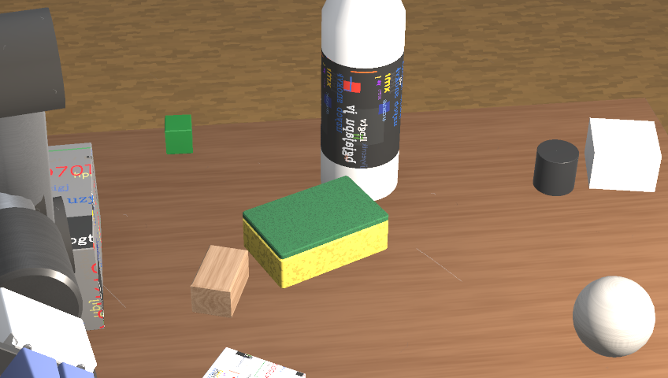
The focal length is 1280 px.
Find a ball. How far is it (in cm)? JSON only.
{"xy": [614, 316], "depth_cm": 102.5}
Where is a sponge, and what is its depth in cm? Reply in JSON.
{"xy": [314, 231], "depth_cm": 113.3}
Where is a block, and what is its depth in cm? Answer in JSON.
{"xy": [220, 281], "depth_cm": 109.0}
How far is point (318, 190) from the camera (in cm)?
118.2
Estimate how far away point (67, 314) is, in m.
0.72
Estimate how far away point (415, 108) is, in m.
2.67
